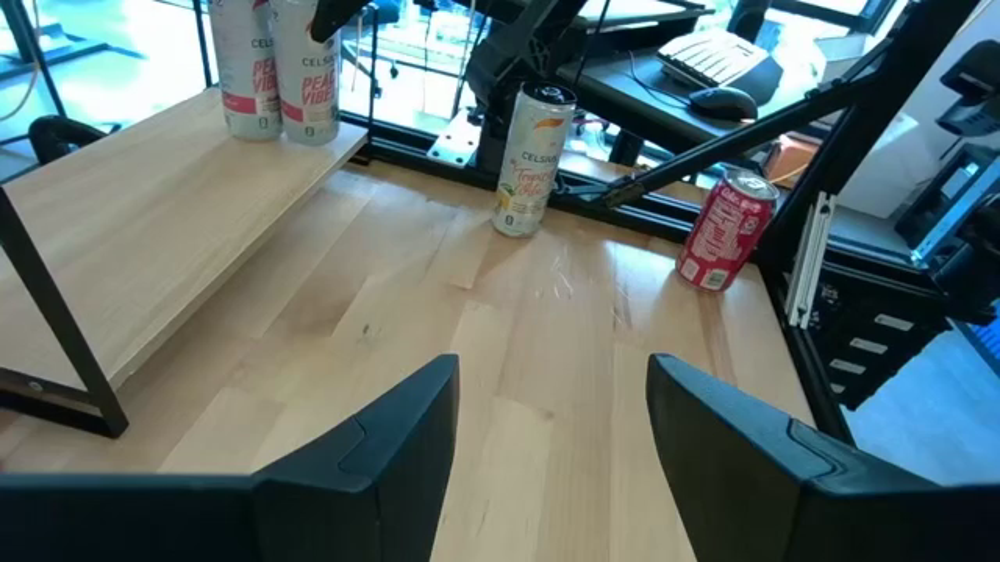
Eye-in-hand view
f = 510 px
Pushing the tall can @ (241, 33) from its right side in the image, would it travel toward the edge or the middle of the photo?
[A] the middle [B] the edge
[B] the edge

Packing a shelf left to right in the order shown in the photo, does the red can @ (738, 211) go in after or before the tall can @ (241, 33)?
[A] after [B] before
[A] after

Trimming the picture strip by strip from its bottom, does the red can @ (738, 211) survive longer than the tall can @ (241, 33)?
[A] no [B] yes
[A] no

